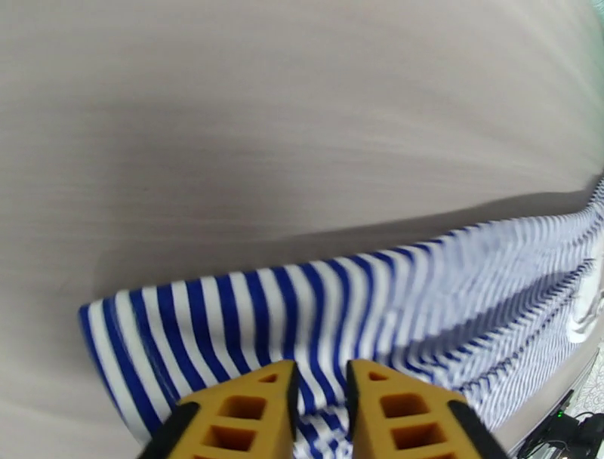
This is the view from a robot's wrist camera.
Measured in 3D, the distance from the spot at pixel (449, 143) to the spot at pixel (405, 231) is 4.5 centimeters.
From the viewpoint of this photo, the spot at pixel (385, 149) is 11.2 centimeters away.
The straight-line distance between the spot at pixel (327, 123) and the spot at pixel (385, 149) is 2.5 centimeters.
